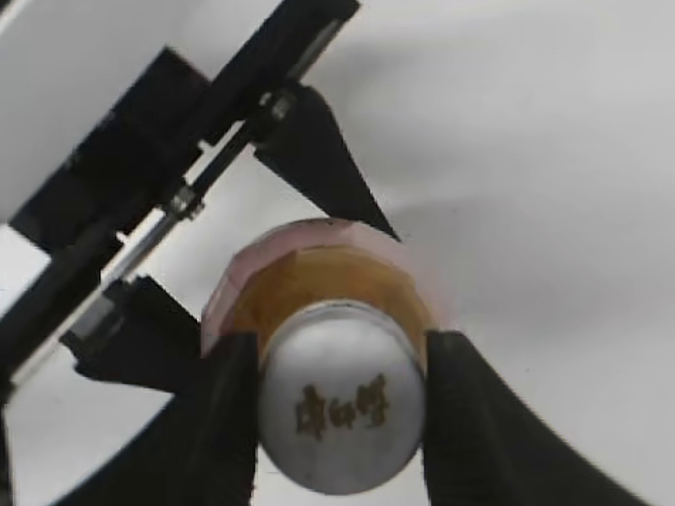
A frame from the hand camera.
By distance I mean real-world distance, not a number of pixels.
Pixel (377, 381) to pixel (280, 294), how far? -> Close to 1.7 inches.
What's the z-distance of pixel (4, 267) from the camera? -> It's about 13.2 inches away.
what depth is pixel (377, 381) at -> That's 4.3 inches.
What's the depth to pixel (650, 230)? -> Its depth is about 13.2 inches.
